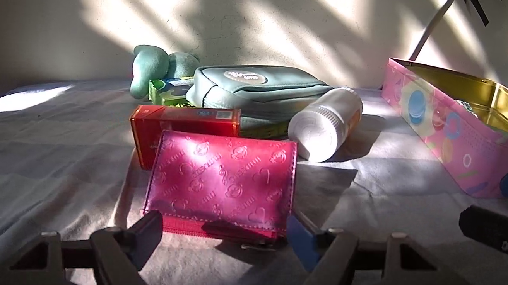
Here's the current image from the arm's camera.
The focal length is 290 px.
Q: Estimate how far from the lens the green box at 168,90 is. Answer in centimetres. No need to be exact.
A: Estimated at 35 cm.
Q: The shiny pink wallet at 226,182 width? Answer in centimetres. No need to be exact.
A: I'd say 10 cm.
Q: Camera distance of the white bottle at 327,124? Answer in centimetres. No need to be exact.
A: Around 24 cm.
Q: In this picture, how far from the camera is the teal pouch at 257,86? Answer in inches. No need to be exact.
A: Close to 11 in.
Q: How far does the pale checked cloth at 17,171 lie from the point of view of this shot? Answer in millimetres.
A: That's 244 mm.
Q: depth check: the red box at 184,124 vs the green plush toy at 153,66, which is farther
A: The green plush toy is further away.
